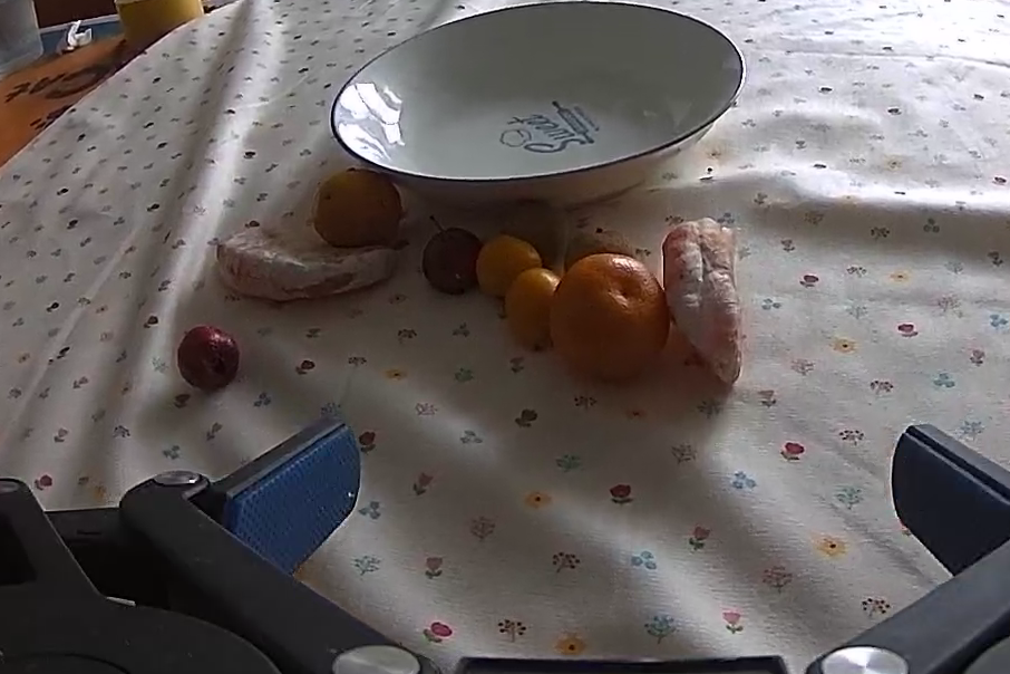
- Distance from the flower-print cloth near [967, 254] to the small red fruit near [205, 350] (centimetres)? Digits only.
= 30.3
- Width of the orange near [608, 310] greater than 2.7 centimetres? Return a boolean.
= True
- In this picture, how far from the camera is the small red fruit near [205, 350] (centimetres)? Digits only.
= 28.3
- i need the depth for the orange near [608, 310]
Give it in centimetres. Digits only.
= 26.9
